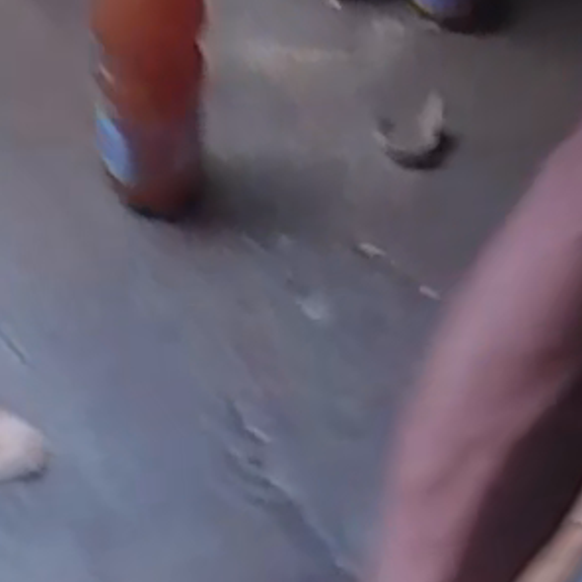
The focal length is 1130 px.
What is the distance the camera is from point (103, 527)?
653 millimetres

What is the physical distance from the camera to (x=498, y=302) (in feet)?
1.396

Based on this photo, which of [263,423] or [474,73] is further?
[474,73]

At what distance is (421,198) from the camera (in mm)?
783

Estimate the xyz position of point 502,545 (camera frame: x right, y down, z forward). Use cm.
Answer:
(8.0, 9.6, 43.8)

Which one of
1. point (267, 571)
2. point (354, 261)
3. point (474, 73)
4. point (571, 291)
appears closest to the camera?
point (571, 291)

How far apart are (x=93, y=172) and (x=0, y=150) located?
67 millimetres

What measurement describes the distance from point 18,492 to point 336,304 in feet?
0.757

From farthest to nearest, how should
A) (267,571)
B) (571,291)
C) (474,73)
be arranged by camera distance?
(474,73) → (267,571) → (571,291)

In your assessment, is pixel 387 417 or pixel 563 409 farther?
pixel 387 417

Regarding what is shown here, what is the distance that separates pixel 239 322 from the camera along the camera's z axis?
72.5 centimetres

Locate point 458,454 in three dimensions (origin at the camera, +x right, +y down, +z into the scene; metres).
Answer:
(0.063, 0.062, 0.433)

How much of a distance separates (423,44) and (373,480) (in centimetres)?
35.8

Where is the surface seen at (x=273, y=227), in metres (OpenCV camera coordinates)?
(-0.012, -0.043, 0.762)

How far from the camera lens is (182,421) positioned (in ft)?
2.252

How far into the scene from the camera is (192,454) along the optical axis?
0.678 m

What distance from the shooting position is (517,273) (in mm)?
424

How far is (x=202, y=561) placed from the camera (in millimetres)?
651

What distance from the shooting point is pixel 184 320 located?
0.720m

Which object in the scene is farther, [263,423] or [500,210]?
[500,210]

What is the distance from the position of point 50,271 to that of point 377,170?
0.238m

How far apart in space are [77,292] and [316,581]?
0.232m

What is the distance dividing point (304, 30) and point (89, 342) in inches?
12.08
